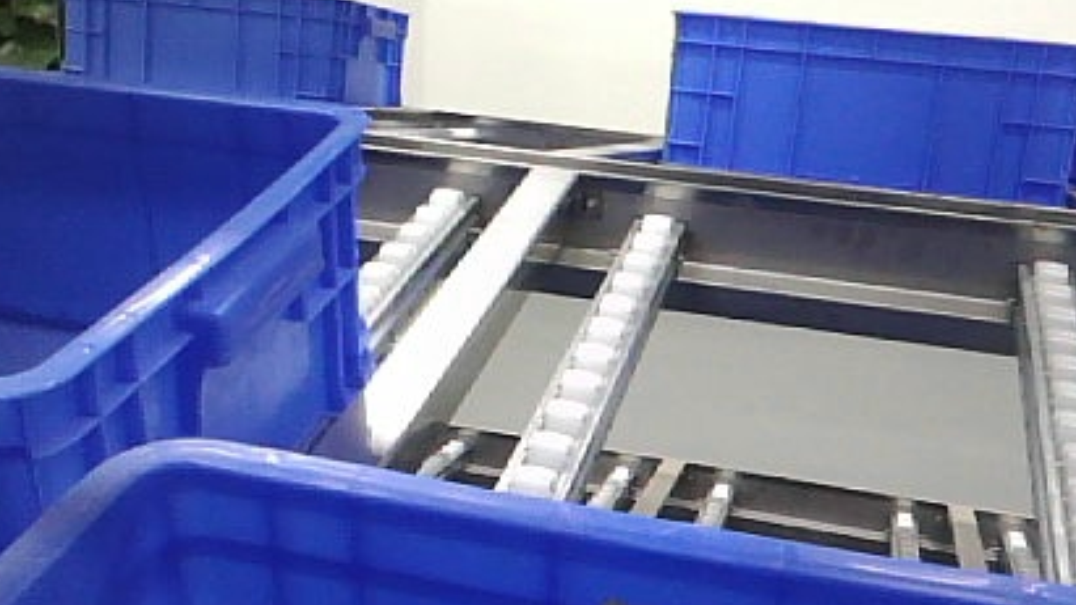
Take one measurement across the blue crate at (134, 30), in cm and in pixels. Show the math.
Physical span ≈ 48.4 cm
Edges: (66, 25), (403, 59)
Span in pixels = √((403 − 66)² + (59 − 25)²) = 339 px
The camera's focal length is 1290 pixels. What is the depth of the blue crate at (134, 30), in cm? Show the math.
Depth = focal length × physical span ÷ span in pixels = 1290 × 48.4 ÷ 339 = 184.2 cm
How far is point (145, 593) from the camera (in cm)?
42.0
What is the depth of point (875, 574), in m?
0.37
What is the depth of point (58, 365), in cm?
46.8
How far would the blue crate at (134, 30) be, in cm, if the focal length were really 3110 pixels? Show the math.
Depth = focal length × physical span ÷ span in pixels = 3110 × 48.4 ÷ 339 = 444.0 cm
